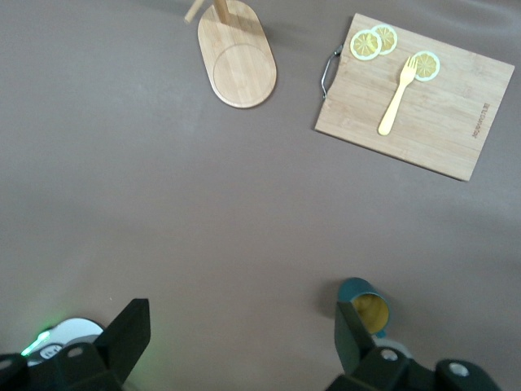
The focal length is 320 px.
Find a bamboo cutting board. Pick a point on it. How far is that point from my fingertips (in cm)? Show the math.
Where the fingertips would meet: pixel (243, 318), depth ≈ 16.4 cm
Bamboo cutting board: pixel (443, 122), depth ≈ 62.6 cm
Forward = object depth − fingertip depth = 62.6 − 16.4 = 46.2 cm
Right of the fingertips ≈ 37.1 cm
Down from the fingertips ≈ -21.5 cm
Straight-line distance = √(forward² + right² + down²) = √(46.2² + 37.1² + (-21.5)²) = 63.0 cm
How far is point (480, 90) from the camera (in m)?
0.619
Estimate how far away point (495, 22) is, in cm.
61.3
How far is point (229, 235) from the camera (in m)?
0.678
